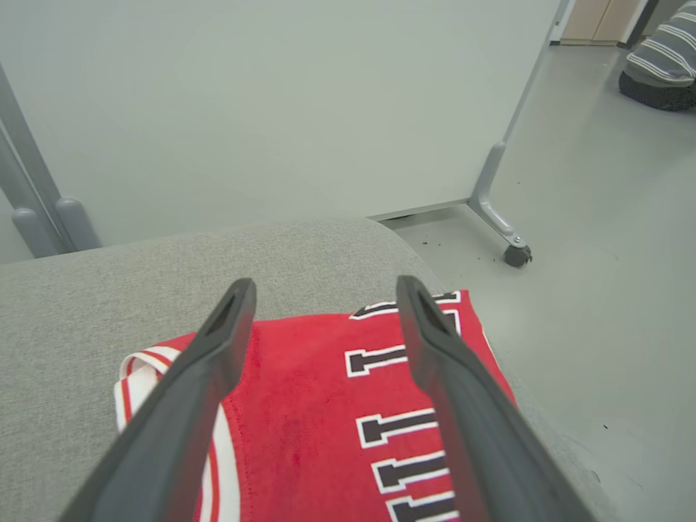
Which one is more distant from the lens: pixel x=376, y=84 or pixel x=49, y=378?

Pixel x=376, y=84

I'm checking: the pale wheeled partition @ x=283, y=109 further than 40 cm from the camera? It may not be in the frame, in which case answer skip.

Yes

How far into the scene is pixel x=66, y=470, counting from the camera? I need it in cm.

17.9 cm

